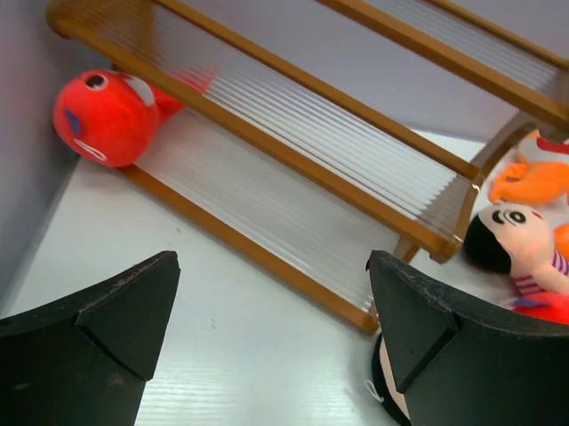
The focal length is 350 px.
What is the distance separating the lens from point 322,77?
1.965ft

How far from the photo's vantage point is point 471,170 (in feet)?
1.216

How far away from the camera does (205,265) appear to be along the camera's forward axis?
0.428m

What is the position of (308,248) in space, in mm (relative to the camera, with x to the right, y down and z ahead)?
(28, 42, 470)

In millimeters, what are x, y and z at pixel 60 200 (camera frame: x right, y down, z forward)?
(-285, -22, 433)

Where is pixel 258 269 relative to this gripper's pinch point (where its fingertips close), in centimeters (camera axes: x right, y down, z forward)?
(-3.0, 4.9, 29.0)

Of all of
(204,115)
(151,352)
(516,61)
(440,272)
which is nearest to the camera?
(151,352)

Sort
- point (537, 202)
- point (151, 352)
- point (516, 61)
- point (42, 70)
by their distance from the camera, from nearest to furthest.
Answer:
1. point (151, 352)
2. point (516, 61)
3. point (42, 70)
4. point (537, 202)

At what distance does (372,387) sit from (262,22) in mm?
516

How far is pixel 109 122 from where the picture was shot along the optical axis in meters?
0.383

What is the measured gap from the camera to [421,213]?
35.3 centimetres

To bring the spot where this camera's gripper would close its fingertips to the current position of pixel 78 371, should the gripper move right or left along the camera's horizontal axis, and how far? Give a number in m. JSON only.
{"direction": "left", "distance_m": 0.041}

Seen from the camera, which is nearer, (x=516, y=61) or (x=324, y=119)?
(x=516, y=61)

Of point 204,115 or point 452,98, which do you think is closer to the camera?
point 204,115

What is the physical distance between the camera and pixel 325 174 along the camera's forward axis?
0.344m

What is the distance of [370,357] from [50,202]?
1.447 ft

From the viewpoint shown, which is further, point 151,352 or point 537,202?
point 537,202

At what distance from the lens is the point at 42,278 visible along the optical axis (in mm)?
377

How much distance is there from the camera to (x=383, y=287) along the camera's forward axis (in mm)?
128

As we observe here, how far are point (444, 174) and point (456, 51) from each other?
0.535 feet

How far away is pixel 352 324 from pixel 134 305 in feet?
1.144

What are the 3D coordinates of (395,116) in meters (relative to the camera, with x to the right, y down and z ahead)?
(0.208, -0.195, 0.666)

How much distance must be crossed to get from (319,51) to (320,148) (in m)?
0.261

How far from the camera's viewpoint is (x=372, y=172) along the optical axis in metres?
0.374

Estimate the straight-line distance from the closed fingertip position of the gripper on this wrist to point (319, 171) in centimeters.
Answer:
20.8

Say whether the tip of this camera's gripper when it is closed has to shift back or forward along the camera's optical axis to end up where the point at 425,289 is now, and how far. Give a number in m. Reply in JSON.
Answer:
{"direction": "back", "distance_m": 0.054}

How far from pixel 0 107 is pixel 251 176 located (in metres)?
0.295
